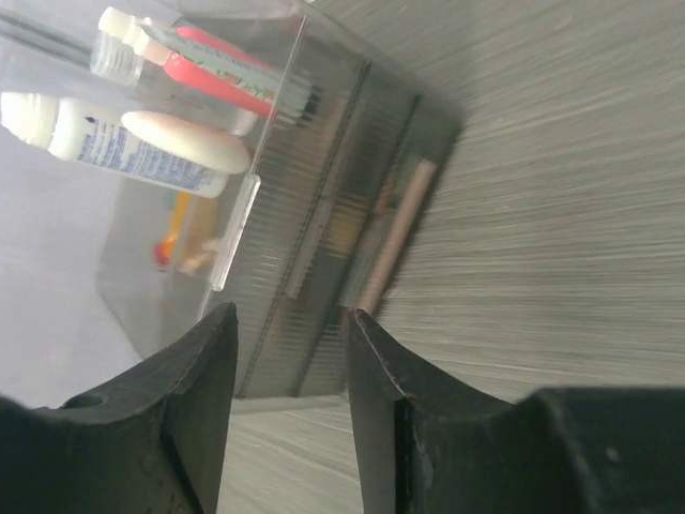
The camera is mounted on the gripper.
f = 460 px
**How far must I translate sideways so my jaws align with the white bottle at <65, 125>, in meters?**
0.146 meters left

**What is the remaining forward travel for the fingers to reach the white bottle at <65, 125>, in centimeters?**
17.6 centimeters

